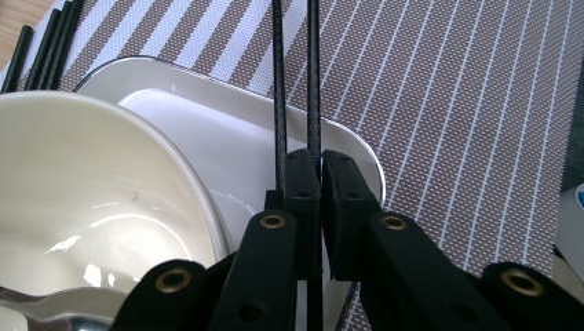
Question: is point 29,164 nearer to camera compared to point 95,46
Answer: yes

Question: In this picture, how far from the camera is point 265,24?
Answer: The distance from the camera to point 265,24 comes out to 170 mm.

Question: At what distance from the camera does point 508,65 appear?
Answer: The range from the camera to point 508,65 is 156 mm.

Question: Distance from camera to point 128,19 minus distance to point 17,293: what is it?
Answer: Point 128,19 is more remote from the camera than point 17,293 by 74 mm.

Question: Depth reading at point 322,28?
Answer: The camera sees point 322,28 at a depth of 167 mm.

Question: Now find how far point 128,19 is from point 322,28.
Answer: Going straight from point 322,28 to point 128,19 covers 116 mm.

